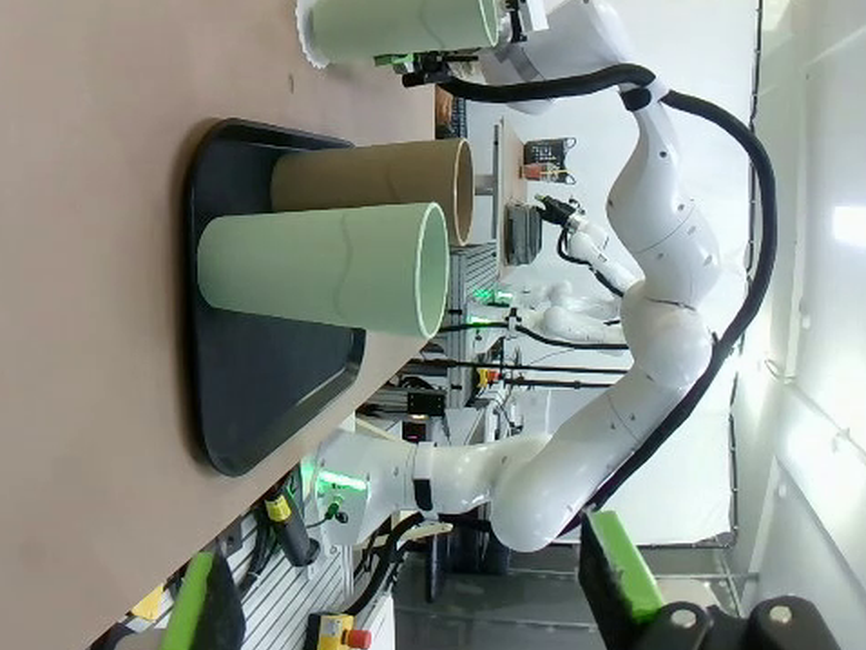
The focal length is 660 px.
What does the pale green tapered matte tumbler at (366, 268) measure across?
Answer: 68 millimeters.
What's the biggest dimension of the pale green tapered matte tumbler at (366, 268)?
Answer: 163 millimeters.
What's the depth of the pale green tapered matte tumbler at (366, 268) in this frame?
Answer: 370 millimeters.
